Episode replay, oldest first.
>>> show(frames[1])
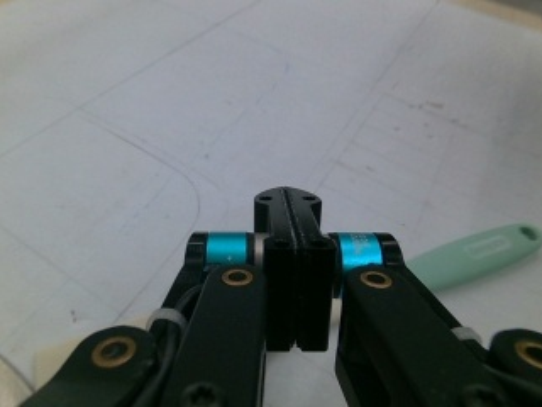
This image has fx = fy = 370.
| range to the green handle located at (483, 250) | 172 mm |
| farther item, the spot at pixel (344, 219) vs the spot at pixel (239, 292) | The spot at pixel (344, 219) |
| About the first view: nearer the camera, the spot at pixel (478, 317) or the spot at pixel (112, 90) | The spot at pixel (478, 317) |
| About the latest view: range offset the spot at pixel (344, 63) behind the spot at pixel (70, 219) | 122 mm |
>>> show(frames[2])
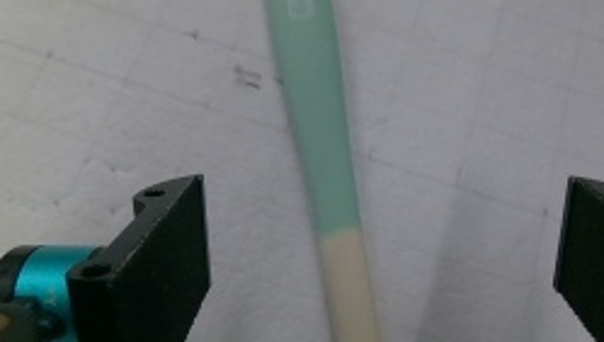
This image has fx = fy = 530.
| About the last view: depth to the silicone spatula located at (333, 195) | 136 mm |
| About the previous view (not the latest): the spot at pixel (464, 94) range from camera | 271 mm |
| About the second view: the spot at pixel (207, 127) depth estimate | 146 mm |
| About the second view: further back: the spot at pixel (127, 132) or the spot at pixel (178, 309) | The spot at pixel (127, 132) |
